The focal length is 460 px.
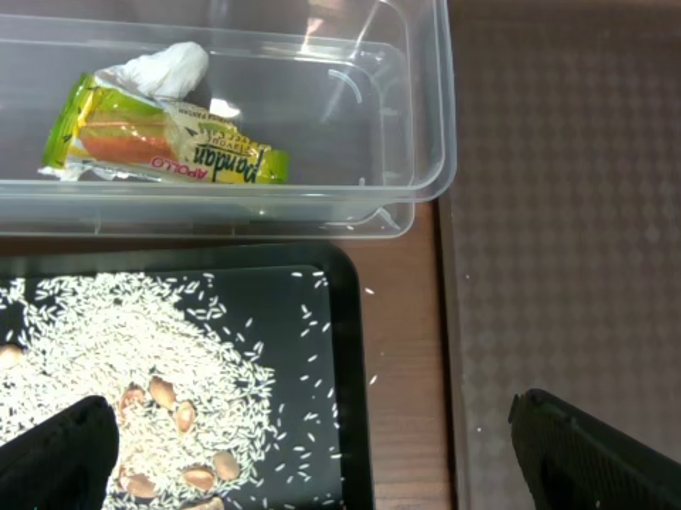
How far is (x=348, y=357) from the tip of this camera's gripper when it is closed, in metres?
0.203

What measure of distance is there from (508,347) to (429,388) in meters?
0.064

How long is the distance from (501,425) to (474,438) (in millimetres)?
21

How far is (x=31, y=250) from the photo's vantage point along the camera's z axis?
0.879ft

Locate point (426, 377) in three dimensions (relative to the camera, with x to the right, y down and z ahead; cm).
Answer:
(5.7, 8.2, 31.3)

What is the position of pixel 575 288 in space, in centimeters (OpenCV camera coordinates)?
(16.9, 2.4, 34.3)

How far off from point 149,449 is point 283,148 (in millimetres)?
208

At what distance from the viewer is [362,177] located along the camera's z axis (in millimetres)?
318

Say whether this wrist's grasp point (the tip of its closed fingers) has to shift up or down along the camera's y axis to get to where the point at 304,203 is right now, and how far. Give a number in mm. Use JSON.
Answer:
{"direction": "up", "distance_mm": 58}

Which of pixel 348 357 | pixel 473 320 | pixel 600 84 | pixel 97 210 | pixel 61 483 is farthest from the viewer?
pixel 600 84

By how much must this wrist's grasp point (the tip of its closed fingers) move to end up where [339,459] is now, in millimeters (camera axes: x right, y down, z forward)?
(7, 96, 198)

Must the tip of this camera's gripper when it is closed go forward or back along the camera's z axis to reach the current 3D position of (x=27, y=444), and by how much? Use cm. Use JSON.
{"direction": "back", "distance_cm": 2.8}

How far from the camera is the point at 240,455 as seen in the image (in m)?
0.279

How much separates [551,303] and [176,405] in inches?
10.37

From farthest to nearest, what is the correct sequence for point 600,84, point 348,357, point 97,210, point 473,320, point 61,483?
point 600,84
point 473,320
point 348,357
point 97,210
point 61,483

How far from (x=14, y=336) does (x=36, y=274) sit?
0.039 m

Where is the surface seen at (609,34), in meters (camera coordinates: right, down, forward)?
(0.213, -0.175, 0.378)

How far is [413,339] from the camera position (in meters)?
0.314

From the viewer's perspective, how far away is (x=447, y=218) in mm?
329

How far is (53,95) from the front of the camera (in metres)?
0.283

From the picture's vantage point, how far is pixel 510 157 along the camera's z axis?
13.61 inches

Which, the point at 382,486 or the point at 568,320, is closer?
the point at 382,486

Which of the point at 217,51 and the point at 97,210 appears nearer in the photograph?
the point at 97,210

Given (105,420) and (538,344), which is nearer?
(105,420)

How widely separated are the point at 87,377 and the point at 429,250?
0.766ft

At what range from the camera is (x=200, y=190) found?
0.202m

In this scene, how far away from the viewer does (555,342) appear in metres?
0.334
